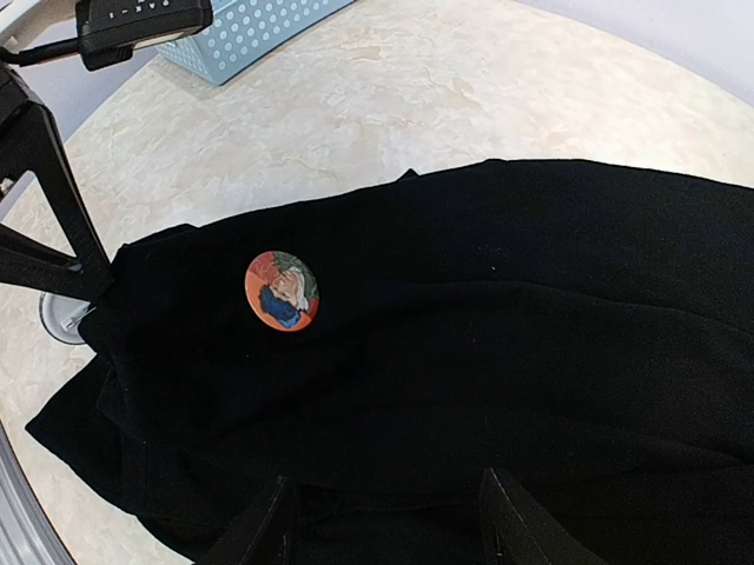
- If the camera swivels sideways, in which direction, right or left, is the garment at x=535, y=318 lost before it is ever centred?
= left
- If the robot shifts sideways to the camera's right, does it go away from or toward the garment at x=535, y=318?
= toward
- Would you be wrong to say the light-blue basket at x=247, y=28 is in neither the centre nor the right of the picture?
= no
